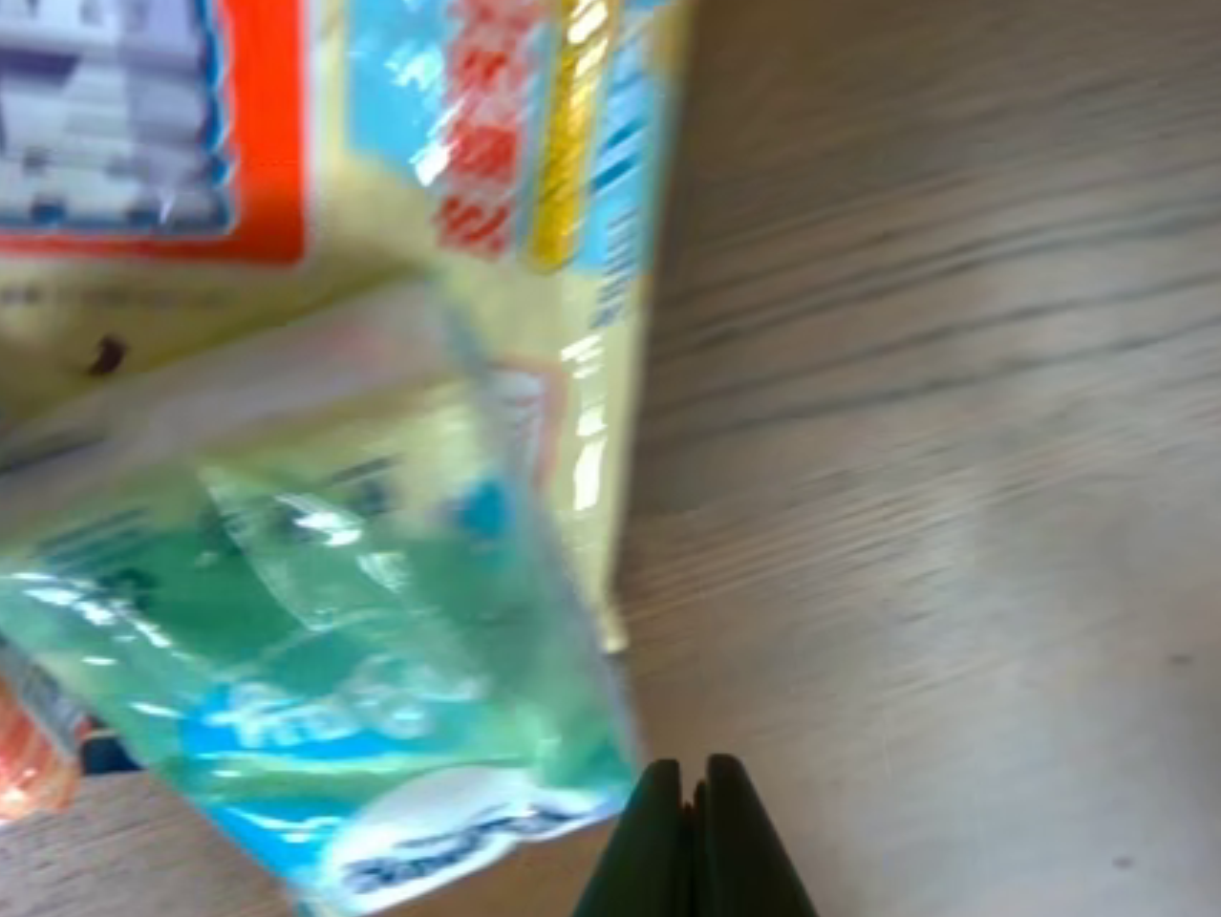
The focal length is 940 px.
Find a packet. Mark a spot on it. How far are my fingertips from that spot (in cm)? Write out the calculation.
Where the fingertips would meet: pixel (693, 807), depth ≈ 9.5 cm
Packet: pixel (250, 543), depth ≈ 8.8 cm
Ahead = object depth - fingertip depth = 8.8 - 9.5 = -0.7 cm
Right of the fingertips ≈ -4.2 cm
Down from the fingertips ≈ -2.8 cm
Total distance = √(ahead² + right² + down²) = √((-0.7)² + (-4.2)² + (-2.8)²) = 5.1 cm
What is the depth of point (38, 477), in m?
0.09
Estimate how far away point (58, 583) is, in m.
0.09
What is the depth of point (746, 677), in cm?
18.3
